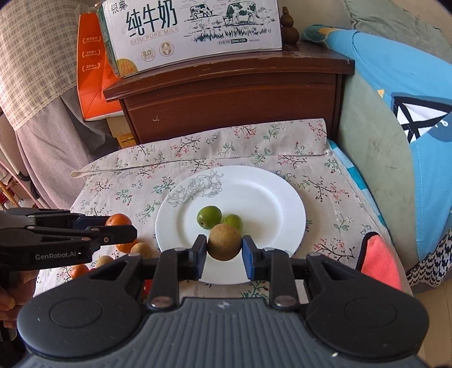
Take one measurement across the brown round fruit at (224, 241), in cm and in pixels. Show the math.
True size ≈ 2.5 cm
Endpoints: (220, 260), (228, 224)
Size in pixels = √((228 − 220)² + (260 − 224)²) = 37 px
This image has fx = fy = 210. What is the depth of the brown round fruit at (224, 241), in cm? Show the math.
Distance = focal length × true size ÷ size in pixels = 210 × 2.5 ÷ 37 = 14.2 cm
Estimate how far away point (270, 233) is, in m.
0.26
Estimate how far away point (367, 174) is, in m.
0.30
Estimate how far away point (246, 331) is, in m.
0.04
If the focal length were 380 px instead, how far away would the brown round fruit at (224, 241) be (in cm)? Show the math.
Distance = focal length × true size ÷ size in pixels = 380 × 2.5 ÷ 37 = 25.7 cm
